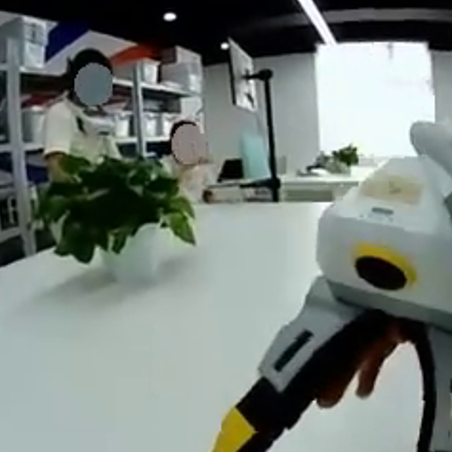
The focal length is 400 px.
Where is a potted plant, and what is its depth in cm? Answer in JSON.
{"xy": [109, 206], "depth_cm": 79.4}
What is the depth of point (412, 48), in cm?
460.5
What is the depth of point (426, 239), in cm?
13.2
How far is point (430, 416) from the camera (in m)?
0.159
